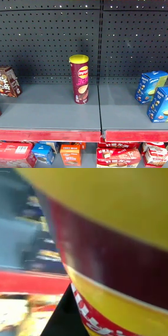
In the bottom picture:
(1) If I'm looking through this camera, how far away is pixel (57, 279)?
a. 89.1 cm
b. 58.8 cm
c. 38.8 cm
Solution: c. 38.8 cm
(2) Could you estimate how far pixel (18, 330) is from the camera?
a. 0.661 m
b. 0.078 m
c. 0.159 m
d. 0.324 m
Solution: a. 0.661 m
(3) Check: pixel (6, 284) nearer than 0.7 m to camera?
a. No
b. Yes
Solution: b. Yes
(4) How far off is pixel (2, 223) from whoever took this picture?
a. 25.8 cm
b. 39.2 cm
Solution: b. 39.2 cm
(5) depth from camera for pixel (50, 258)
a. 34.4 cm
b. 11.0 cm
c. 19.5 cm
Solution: a. 34.4 cm
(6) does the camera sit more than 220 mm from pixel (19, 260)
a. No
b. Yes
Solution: b. Yes
